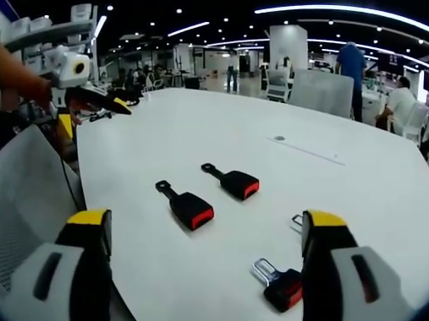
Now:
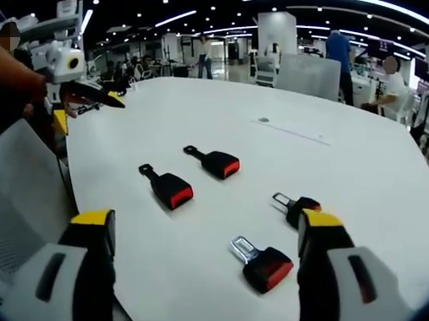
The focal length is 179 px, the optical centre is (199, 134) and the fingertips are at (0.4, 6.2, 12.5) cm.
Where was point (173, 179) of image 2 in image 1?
[193, 199]
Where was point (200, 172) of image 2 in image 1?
[219, 192]
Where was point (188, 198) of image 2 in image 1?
[208, 218]
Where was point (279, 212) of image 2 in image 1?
[298, 234]
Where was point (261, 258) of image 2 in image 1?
[282, 280]
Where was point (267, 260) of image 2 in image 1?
[289, 282]
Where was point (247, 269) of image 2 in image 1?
[268, 291]
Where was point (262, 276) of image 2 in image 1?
[283, 297]
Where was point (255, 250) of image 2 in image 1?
[276, 272]
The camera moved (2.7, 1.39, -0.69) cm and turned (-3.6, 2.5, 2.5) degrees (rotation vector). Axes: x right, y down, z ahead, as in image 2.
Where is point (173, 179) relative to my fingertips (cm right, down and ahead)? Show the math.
Same point in image 1: (193, 199)
Lens distortion: too large to triangulate
Depth ≈ 30.8 cm
Right of the camera ≈ -4.7 cm
Down from the camera ≈ 8.0 cm
Offset = (right, down, depth) − fingertips = (-4.7, 8.0, 30.8) − (0.4, 6.2, 12.5) = (-5.1, 1.8, 18.3) cm
Between the fingers? no
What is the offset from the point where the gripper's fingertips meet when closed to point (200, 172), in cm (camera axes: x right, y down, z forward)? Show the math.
Same point in image 1: (219, 192)
Lens distortion: too large to triangulate
Depth ≈ 36.5 cm
Right of the camera ≈ 0.1 cm
Down from the camera ≈ 8.0 cm
Offset = (right, down, depth) − fingertips = (0.1, 8.0, 36.5) − (0.4, 6.2, 12.5) = (-0.3, 1.8, 24.0) cm
Between the fingers? no
